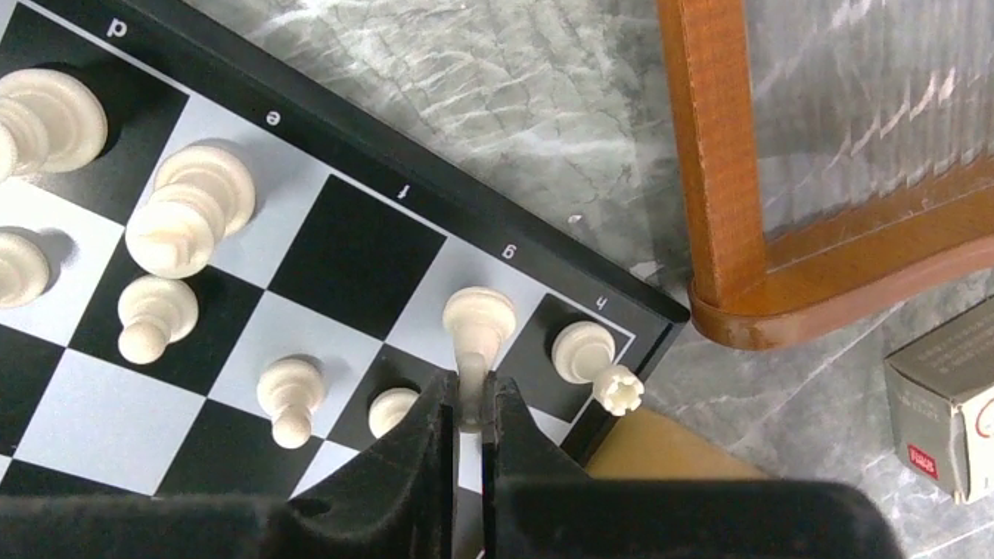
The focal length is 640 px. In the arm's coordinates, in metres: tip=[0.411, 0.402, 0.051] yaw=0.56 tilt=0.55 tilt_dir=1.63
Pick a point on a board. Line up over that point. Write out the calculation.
Board: at (11, 406)
Spot straight below the gripper: (457, 343)
Offset right in the picture ≈ -0.103 m
Offset up in the picture ≈ -0.001 m
Picture right, in the arm's axes = (cos(yaw), sin(yaw)) = (cos(0.56), sin(0.56)) = (0.847, 0.531)
Picture up, in the arm's axes = (-sin(yaw), cos(yaw)) = (-0.531, 0.847)
Move = offset right · picture right + offset up · picture up = -0.103 · (0.847, 0.531) + (-0.001) · (-0.531, 0.847) = (-0.087, -0.056) m
New position = tip + move = (0.411, 0.402) + (-0.087, -0.056) = (0.324, 0.346) m
Length of the move = √((-0.087)² + (-0.056)²) = 0.103 m
Lined up before moving (within 0.02 m)? 0.103 ≥ 0.02, so no
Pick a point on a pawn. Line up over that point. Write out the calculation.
Pawn: at (158, 310)
Spot straight below the gripper: (457, 343)
Offset right in the picture ≈ -0.067 m
Offset up in the picture ≈ 0.021 m
Picture right, in the arm's axes = (cos(yaw), sin(yaw)) = (cos(0.56), sin(0.56)) = (0.847, 0.531)
Picture up, in the arm's axes = (-sin(yaw), cos(yaw)) = (-0.531, 0.847)
Move = offset right · picture right + offset up · picture up = -0.067 · (0.847, 0.531) + 0.021 · (-0.531, 0.847) = (-0.068, -0.018) m
New position = tip + move = (0.411, 0.402) + (-0.068, -0.018) = (0.343, 0.384) m
Length of the move = √((-0.068)² + (-0.018)²) = 0.070 m
Lined up before moving (within 0.02 m)? 0.070 ≥ 0.02, so no
